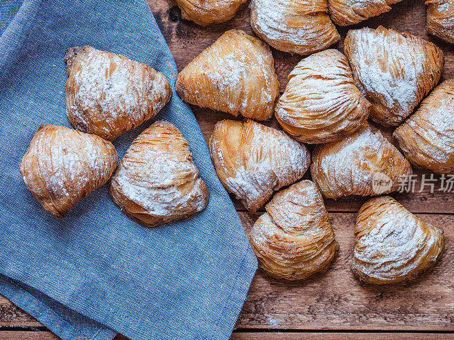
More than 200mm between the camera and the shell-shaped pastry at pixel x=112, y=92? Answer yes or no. Yes
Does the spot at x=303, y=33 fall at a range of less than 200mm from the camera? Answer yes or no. No
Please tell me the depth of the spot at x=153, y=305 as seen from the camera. 605mm
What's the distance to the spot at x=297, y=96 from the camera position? 585mm
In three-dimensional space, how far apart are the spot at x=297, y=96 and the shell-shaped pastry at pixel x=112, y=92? 184mm
